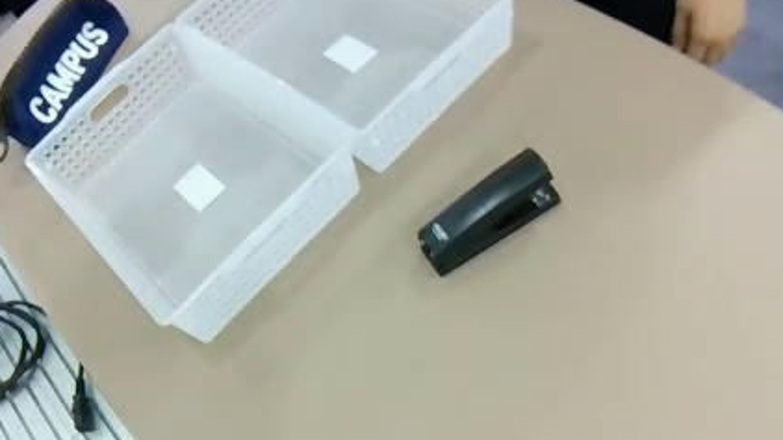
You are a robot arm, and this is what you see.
If someone behind the camera can't find the black stapler at column 516, row 194, should I say check to the left or right of the navy pouch at column 75, row 45?
(A) left (B) right
Answer:
(B)
Camera's view: is rightward or leftward the way to push the black stapler at column 516, row 194 so it ends up touching the navy pouch at column 75, row 45?
(A) leftward (B) rightward
Answer:
(A)
Scanning the photo from top to bottom, do you reach the black stapler at column 516, row 194 before the navy pouch at column 75, row 45?
(A) yes (B) no
Answer:
(B)
If the items were numbered upward starting from the bottom of the picture, which of the navy pouch at column 75, row 45 or the black stapler at column 516, row 194 gets the smaller number?
(A) the navy pouch (B) the black stapler
Answer:
(B)
With focus locked on the black stapler at column 516, row 194, does the navy pouch at column 75, row 45 sit behind the focus or in front of the focus?
(A) in front of the focus (B) behind the focus
Answer:
(B)
